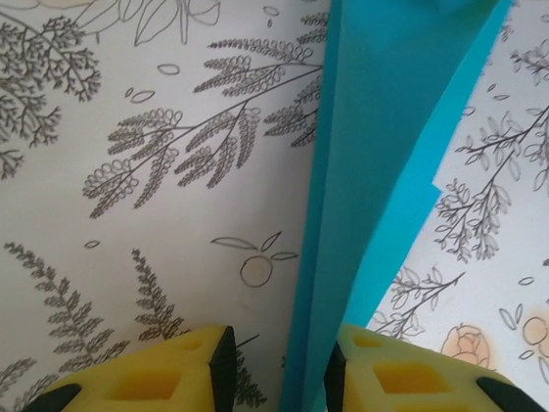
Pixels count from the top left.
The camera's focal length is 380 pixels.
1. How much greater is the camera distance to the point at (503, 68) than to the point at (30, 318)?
3.7 centimeters
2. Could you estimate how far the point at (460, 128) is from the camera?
11.8 centimeters
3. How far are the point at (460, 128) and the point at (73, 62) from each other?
11.2 centimeters
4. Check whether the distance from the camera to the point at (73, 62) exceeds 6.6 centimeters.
yes
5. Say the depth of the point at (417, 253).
11.0 centimeters
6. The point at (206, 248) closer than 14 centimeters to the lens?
yes
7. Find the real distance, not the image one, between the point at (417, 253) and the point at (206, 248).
6.0 centimeters
